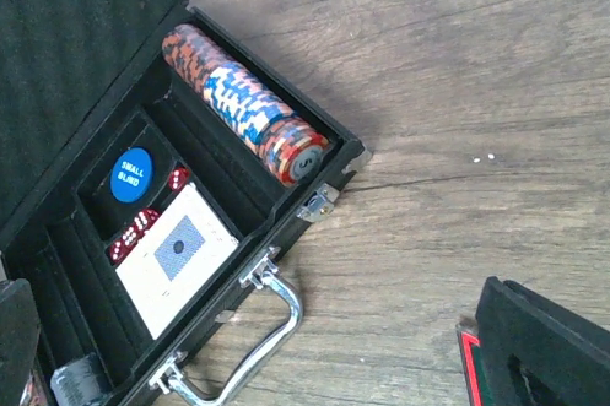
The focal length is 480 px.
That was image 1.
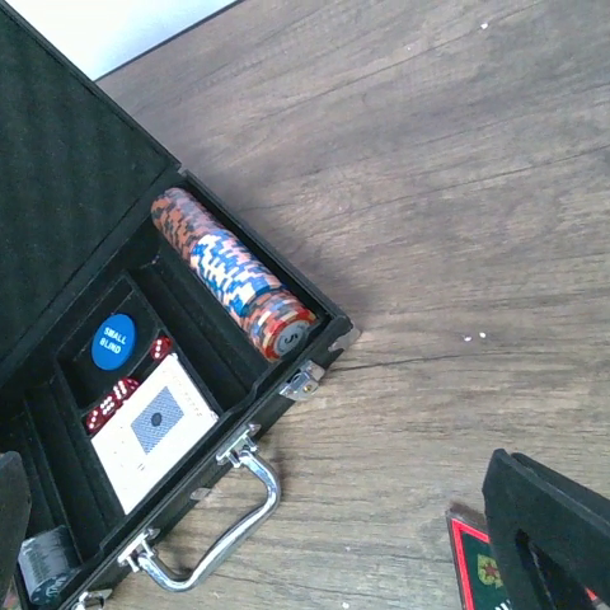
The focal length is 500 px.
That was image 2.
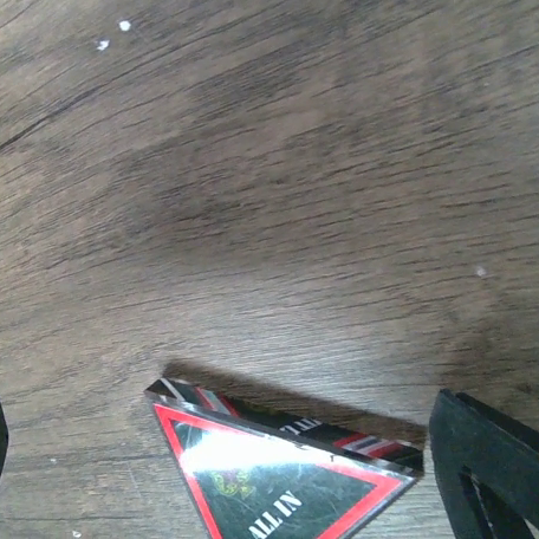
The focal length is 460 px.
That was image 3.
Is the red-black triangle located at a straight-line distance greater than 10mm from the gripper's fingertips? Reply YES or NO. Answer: YES.
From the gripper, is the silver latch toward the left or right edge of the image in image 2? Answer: Right.
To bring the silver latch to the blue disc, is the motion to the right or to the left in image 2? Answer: Left.
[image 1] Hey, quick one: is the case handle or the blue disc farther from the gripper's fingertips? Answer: The blue disc.
